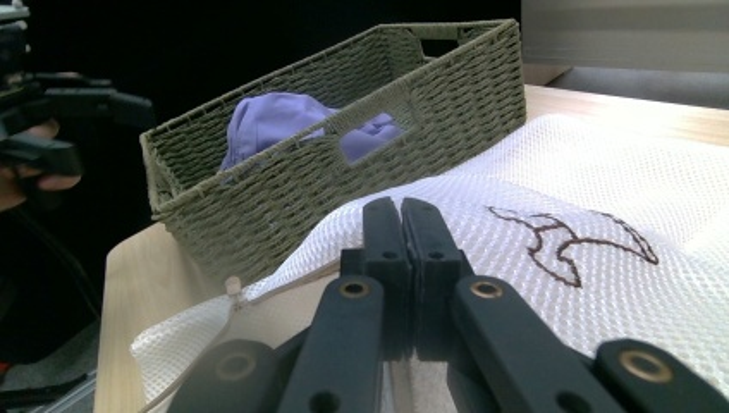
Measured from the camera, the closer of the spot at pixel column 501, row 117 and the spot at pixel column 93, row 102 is the spot at pixel column 93, row 102.
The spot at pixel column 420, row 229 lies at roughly 9 centimetres from the camera.
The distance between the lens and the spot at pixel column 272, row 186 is 30 centimetres.
